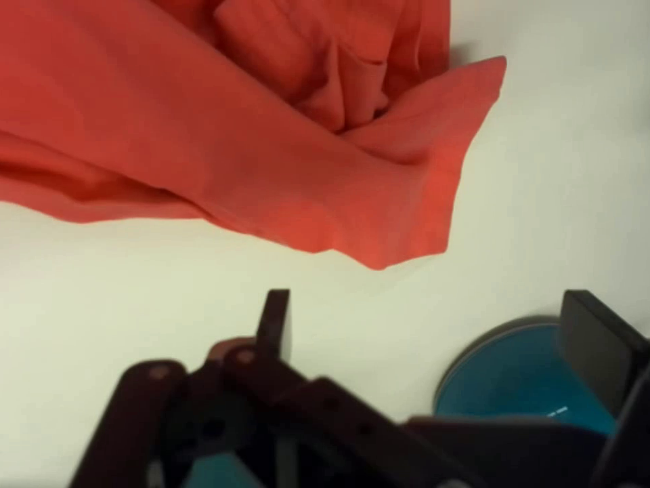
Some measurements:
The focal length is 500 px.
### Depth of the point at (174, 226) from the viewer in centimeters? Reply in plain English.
23.7 centimeters.

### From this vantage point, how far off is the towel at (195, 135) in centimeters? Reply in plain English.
About 19.1 centimeters.

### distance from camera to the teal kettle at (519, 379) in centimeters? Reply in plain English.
I'd say 29.8 centimeters.

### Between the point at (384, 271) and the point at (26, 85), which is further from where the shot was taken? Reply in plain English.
The point at (384, 271) is more distant.

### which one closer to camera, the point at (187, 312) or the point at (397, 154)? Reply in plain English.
Closer: the point at (397, 154)

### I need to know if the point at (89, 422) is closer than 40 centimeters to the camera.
Yes.

